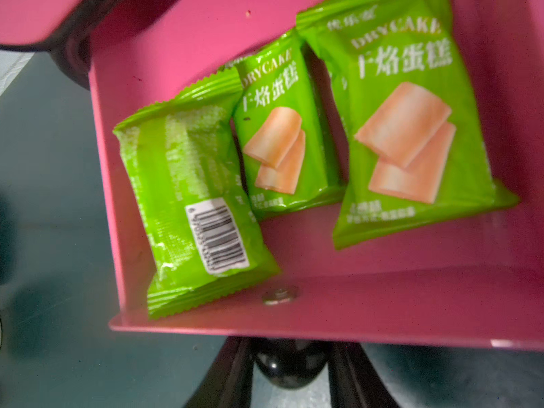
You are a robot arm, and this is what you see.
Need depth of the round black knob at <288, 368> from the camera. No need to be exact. I'd estimate 8 centimetres.
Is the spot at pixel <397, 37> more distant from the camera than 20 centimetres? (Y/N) N
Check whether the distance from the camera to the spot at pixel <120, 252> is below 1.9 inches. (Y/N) N
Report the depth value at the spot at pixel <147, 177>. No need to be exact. The spot at pixel <147, 177> sits about 9 centimetres away.
